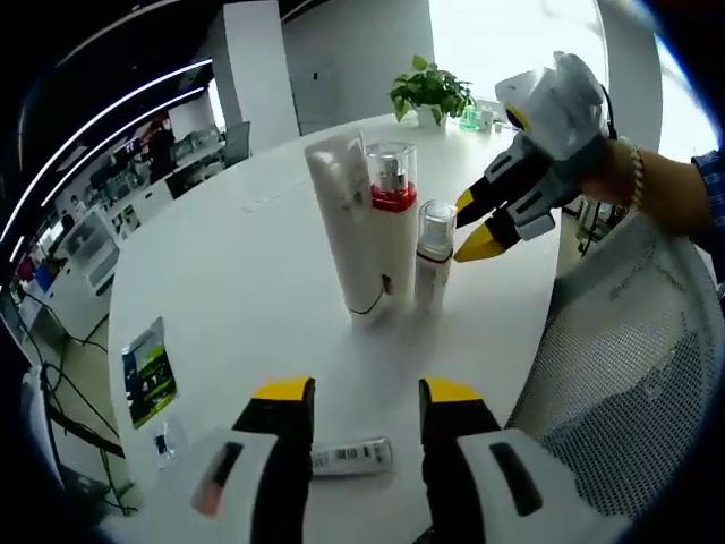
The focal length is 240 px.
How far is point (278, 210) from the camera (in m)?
0.470
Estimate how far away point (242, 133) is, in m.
1.618
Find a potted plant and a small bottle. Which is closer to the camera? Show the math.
Potted plant: pixel (432, 91), depth ≈ 78.0 cm
Small bottle: pixel (434, 254), depth ≈ 19.3 cm
Comparison: 19.3 < 78.0
Closer: small bottle
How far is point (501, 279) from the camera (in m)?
0.275
